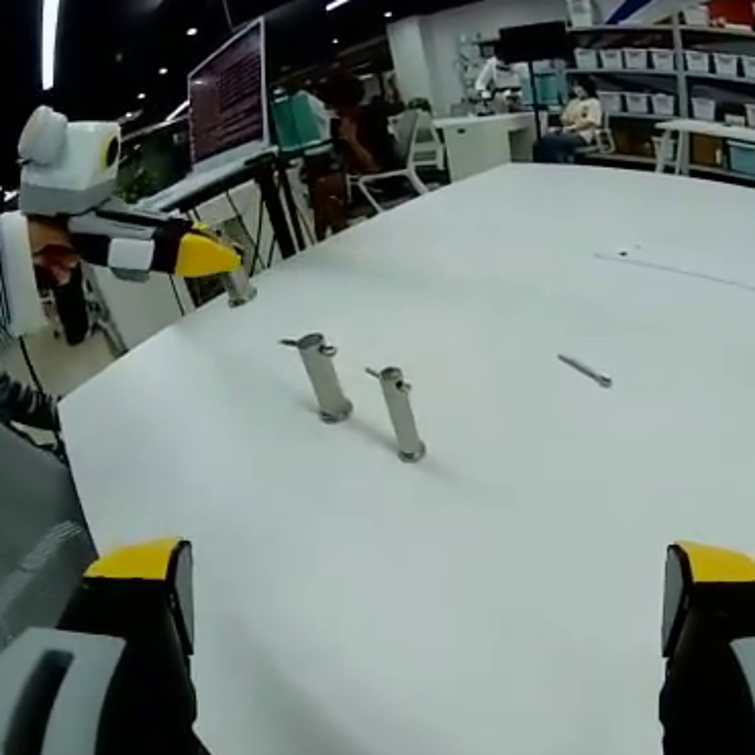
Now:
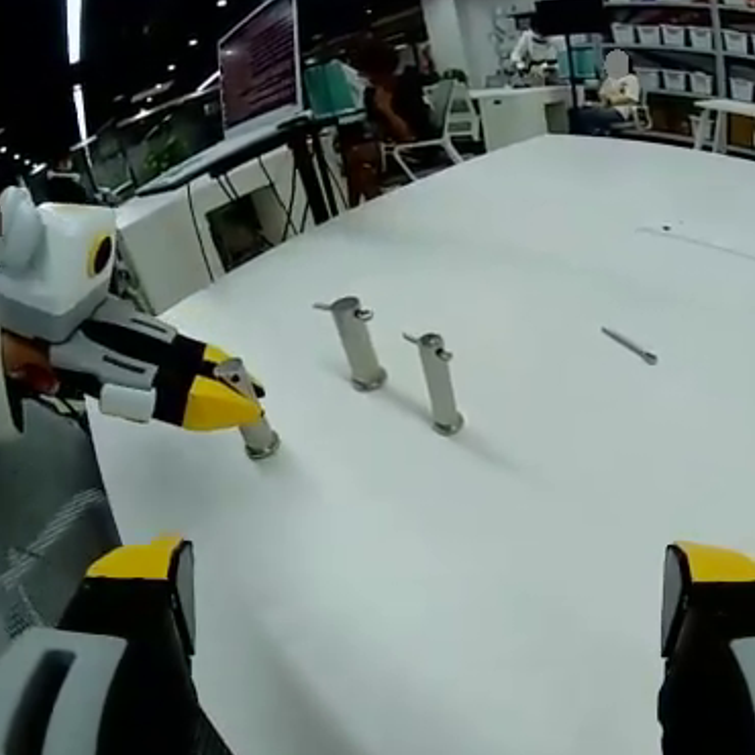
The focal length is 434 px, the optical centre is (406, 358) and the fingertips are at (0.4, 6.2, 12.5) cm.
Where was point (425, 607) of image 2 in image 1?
[396, 625]
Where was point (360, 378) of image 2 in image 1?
[327, 410]
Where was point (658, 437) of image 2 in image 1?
[615, 456]
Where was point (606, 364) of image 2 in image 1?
[564, 389]
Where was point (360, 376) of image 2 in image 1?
[326, 408]
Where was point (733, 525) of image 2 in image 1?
[711, 531]
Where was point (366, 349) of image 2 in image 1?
[332, 383]
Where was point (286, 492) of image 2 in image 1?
[257, 522]
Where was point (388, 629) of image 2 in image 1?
[362, 647]
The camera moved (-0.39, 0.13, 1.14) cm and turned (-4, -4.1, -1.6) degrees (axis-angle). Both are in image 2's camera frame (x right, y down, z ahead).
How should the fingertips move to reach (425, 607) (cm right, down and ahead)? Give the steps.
Match in image 1: (396, 625)
Lens distortion: too large to triangulate
Depth by eye ~ 17.2 cm
Right of the camera ~ 0.9 cm
Down from the camera ~ 11.2 cm
Offset = (right, down, depth) - fingertips = (0.9, 11.2, 17.2) - (0.4, 6.2, 12.5) = (0.5, 5.0, 4.7) cm
Between the fingers? no
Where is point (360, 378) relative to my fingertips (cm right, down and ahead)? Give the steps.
Match in image 1: (327, 410)
Lens distortion: small
With the camera's turn undone = (327, 410) rotated by (4, 4.1, 1.6) degrees = (358, 377)
Shift in x = 358 - 360 = -2 px, too small to triangulate
Depth by eye ~ 30.3 cm
Right of the camera = (x - centre x) * depth / focal length = (360 - 406) * 30.3 / 434 = -3.2 cm
Down from the camera = (y - centre y) * depth / focal length = (378 - 358) * 30.3 / 434 = 1.4 cm
Offset = (right, down, depth) - fingertips = (-3.2, 1.4, 30.3) - (0.4, 6.2, 12.5) = (-3.6, -4.8, 17.8) cm
Between the fingers? no
